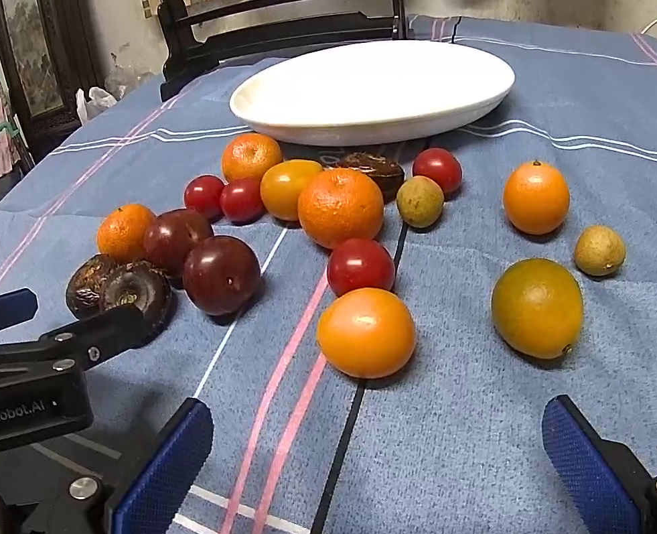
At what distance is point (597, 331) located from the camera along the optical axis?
152 mm

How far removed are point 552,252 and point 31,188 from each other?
548 millimetres

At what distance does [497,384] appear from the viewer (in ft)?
0.476

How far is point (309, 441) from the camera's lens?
14.6 cm

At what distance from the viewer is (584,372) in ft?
0.458

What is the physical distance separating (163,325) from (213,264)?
51mm

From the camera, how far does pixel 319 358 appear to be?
0.174 metres

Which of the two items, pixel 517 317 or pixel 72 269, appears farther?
pixel 72 269

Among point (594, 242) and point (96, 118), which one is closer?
point (594, 242)

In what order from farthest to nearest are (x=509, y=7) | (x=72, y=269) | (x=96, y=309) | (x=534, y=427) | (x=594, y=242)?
(x=509, y=7) > (x=72, y=269) > (x=96, y=309) > (x=594, y=242) > (x=534, y=427)

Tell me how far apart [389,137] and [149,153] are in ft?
0.847

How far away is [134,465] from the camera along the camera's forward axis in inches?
2.96

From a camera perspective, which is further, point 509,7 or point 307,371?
point 509,7

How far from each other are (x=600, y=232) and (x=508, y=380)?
0.293 ft

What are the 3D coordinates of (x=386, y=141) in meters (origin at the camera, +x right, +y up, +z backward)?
(0.039, 0.088, -0.276)

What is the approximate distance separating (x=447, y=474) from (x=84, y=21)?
75.21 inches

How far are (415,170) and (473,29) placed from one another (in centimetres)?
47.2

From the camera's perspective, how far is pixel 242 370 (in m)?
0.176

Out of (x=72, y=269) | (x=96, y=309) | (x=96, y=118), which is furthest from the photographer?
(x=96, y=118)

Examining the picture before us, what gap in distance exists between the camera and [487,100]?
10.33 inches

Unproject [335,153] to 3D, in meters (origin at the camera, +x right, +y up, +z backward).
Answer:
(0.004, 0.086, -0.305)

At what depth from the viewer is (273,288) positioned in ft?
0.696

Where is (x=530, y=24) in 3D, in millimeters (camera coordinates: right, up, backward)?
(331, 425, -557)
